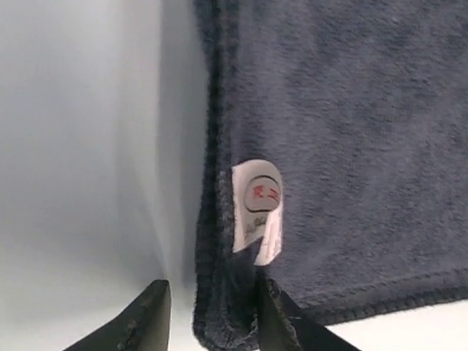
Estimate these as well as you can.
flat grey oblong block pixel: not in frame
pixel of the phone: phone not found
can see the white label: yes
